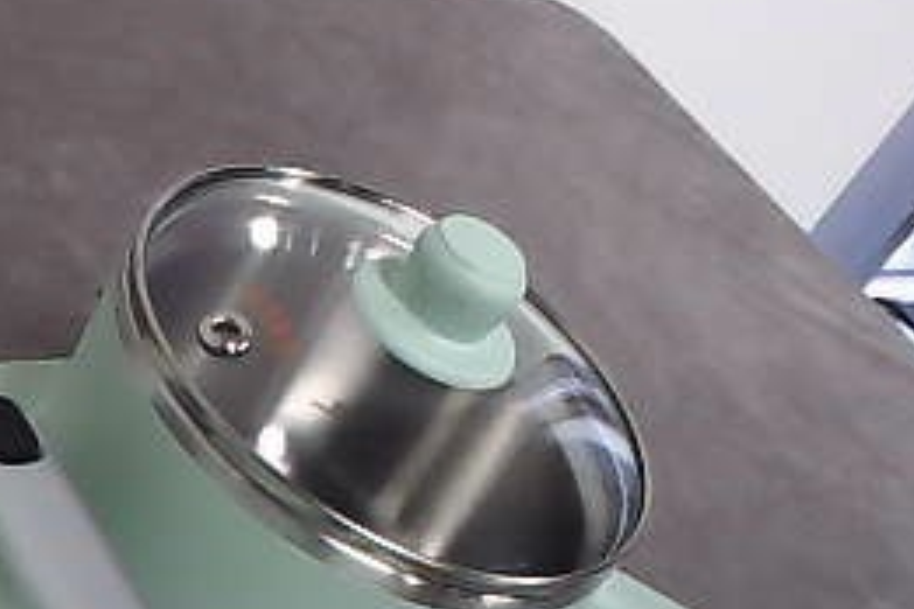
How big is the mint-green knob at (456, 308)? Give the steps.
Real size ≈ 4.2 cm
Endpoints: (416, 241), (501, 382)
Apparent size = sqrt((501 - 416)^2 + (382 - 241)^2) = 165 px
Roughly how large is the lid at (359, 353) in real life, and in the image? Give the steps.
Real size ≈ 15.2 cm
Endpoints: (180, 186), (598, 576)
Apparent size = sqrt((598 - 180)^2 + (576 - 186)^2) = 572 px
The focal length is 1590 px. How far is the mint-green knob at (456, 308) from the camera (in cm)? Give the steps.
Distance = focal length * real size / apparent size = 1590 * 4.2 / 165 = 40.5 cm
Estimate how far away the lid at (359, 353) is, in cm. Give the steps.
Distance = focal length * real size / apparent size = 1590 * 15.2 / 572 = 42.3 cm
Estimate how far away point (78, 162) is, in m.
0.689
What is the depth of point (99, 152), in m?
0.704
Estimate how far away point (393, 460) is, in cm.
38.0
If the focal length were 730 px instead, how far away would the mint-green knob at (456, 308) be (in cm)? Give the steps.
Distance = focal length * real size / apparent size = 730 * 4.2 / 165 = 18.6 cm
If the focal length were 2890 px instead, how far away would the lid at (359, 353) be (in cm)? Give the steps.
Distance = focal length * real size / apparent size = 2890 * 15.2 / 572 = 76.8 cm
